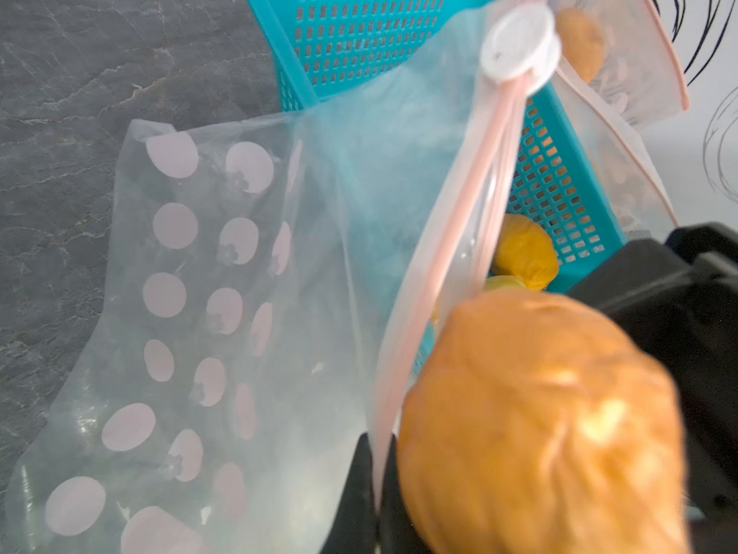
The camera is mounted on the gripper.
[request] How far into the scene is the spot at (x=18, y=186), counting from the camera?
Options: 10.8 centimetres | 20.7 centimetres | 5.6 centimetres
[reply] 20.7 centimetres
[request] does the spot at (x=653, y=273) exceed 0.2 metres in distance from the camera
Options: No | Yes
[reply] No
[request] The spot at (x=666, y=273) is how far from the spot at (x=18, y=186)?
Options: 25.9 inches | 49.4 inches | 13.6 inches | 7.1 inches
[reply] 13.6 inches
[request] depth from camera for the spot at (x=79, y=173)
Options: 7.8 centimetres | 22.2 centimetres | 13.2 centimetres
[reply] 22.2 centimetres
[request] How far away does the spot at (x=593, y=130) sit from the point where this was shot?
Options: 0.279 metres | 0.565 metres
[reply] 0.279 metres
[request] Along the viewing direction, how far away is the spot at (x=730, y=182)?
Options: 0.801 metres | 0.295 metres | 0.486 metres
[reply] 0.486 metres
